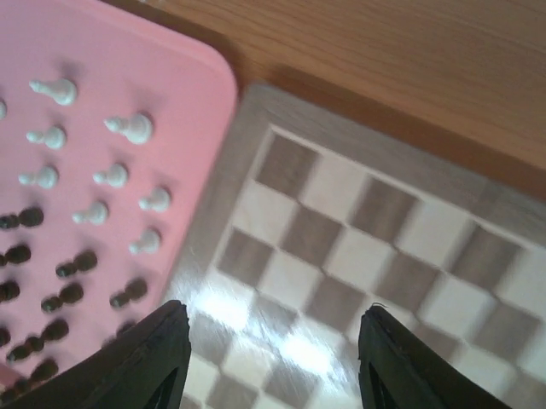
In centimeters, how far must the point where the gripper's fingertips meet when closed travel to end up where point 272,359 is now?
12.9

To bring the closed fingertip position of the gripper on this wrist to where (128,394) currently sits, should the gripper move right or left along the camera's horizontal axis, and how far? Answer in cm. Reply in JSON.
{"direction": "left", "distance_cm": 2.7}

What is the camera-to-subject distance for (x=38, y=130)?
0.806 ft

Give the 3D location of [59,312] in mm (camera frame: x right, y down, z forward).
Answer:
(-170, 86, 262)

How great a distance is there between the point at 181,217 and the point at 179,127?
0.202 ft

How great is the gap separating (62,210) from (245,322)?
6.42 inches

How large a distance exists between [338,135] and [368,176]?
28mm

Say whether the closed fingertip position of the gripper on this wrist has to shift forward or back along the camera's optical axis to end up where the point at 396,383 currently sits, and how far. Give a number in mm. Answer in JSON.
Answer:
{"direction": "back", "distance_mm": 29}

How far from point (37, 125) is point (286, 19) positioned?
0.196 meters

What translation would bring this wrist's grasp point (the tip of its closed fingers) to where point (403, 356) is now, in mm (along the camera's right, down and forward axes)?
(24, -5, -32)

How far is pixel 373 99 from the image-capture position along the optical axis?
20.1cm

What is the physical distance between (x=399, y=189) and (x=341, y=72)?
3.17 inches

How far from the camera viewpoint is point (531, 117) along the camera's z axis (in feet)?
0.610

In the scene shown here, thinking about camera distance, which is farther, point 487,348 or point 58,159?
point 58,159

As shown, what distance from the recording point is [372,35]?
19.7cm

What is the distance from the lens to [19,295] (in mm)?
269

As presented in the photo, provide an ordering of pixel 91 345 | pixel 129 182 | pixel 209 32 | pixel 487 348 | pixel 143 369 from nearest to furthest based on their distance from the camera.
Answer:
pixel 143 369 → pixel 487 348 → pixel 209 32 → pixel 129 182 → pixel 91 345

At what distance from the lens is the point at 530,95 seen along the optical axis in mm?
185

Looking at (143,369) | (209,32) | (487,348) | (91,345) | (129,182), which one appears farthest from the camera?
(91,345)

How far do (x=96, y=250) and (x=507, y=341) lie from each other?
0.272 m

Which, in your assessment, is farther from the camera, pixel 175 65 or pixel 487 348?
pixel 175 65

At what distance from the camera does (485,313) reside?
0.180 metres

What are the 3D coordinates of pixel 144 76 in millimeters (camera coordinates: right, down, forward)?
(-87, -86, 225)

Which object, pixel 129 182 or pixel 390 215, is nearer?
pixel 390 215

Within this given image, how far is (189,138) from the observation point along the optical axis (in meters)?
0.224

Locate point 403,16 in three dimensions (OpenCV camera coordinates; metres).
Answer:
(0.075, -0.109, 0.192)

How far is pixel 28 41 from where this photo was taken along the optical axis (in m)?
0.238
